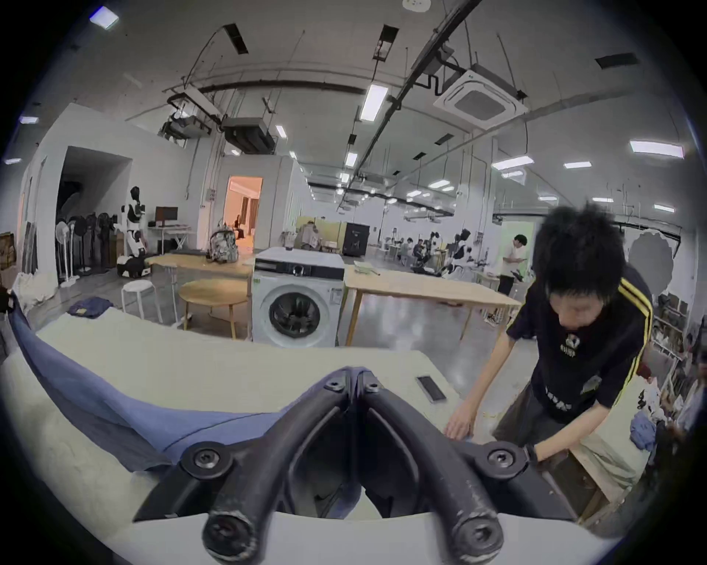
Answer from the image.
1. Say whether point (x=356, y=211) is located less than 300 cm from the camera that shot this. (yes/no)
No
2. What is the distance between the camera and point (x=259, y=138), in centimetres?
416
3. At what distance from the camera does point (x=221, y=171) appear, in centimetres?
501
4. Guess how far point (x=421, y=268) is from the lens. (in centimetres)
642
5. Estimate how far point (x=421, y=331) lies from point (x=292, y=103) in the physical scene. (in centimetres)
726
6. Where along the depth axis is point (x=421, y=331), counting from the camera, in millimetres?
2702
